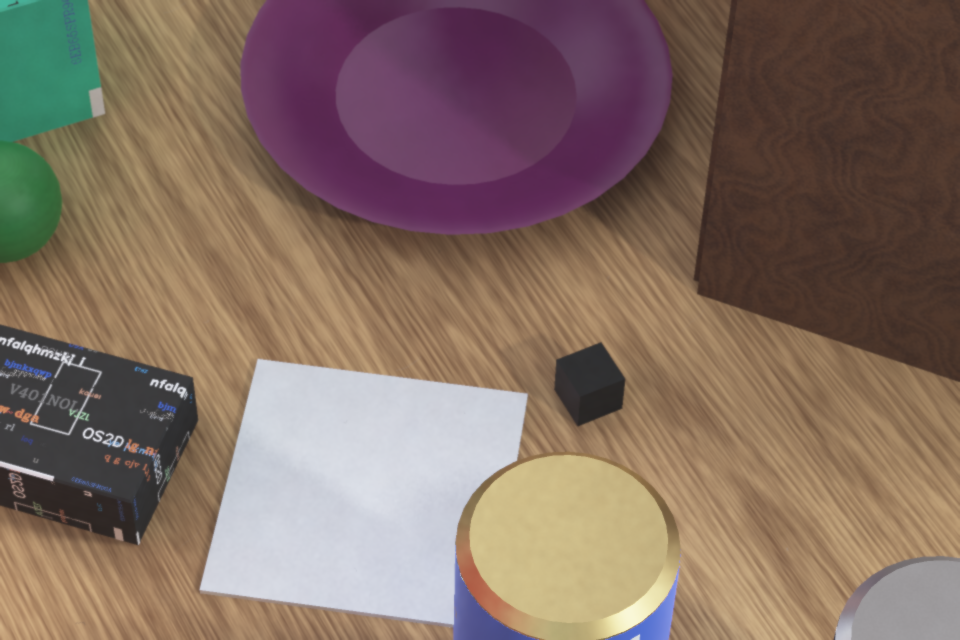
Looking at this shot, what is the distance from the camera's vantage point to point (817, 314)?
0.92m

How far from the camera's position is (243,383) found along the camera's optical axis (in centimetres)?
91.1

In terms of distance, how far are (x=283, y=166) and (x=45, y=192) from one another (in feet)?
0.30

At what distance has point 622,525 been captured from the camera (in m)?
0.73

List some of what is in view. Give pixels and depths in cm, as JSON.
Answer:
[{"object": "tile", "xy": [355, 490], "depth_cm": 88.1}, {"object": "plate", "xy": [456, 104], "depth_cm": 99.2}]

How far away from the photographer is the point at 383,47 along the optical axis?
1.01m

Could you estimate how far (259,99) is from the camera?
97.4 cm

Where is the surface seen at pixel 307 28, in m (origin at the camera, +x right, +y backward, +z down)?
(-0.069, -1.005, -0.117)

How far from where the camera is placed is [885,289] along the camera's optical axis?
895 millimetres

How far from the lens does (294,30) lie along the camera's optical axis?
1002 millimetres

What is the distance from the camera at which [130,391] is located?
2.867 feet

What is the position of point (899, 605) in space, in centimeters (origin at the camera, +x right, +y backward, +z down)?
(12.0, -71.6, 8.2)

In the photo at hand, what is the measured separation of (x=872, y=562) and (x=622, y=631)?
182mm

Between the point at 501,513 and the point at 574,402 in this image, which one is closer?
the point at 501,513

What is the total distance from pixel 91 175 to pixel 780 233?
271 millimetres

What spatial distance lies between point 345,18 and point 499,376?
0.604ft

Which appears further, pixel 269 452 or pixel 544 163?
pixel 544 163

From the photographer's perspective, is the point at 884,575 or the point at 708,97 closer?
the point at 884,575
